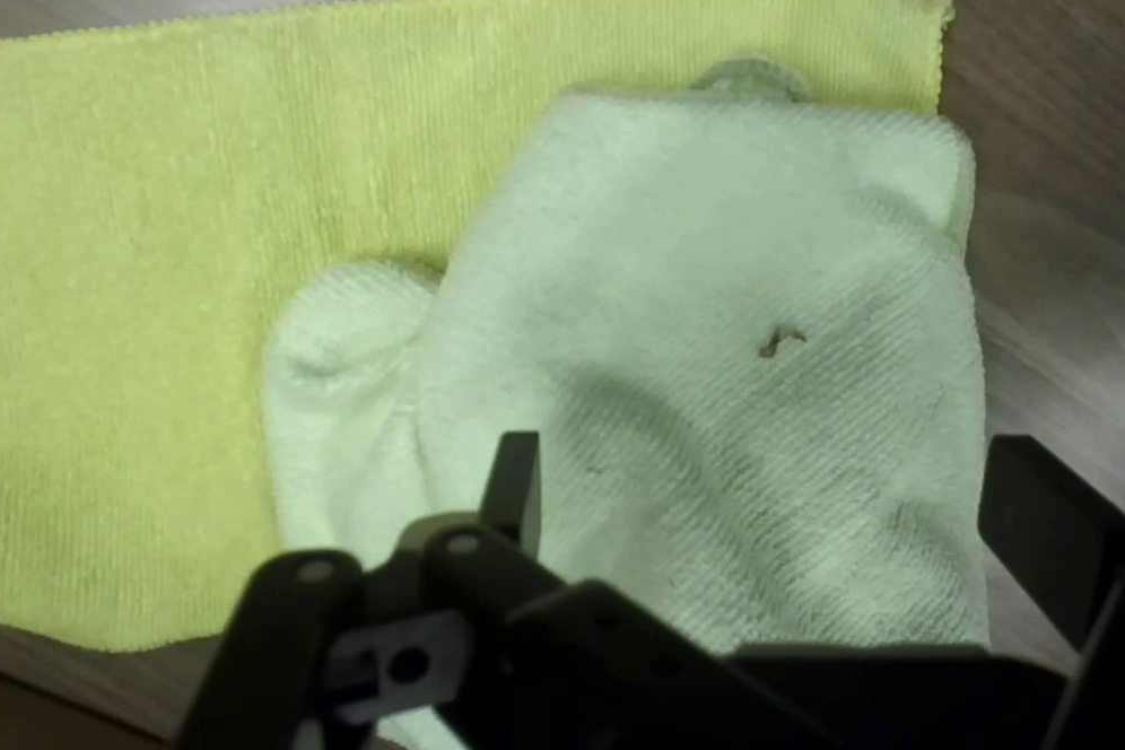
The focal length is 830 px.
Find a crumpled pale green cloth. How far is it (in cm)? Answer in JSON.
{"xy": [672, 220], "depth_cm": 19.0}
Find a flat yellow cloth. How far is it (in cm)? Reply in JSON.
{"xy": [108, 277], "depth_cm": 21.0}
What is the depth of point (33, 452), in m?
0.22
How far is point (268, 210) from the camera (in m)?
0.21
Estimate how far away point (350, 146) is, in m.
0.21
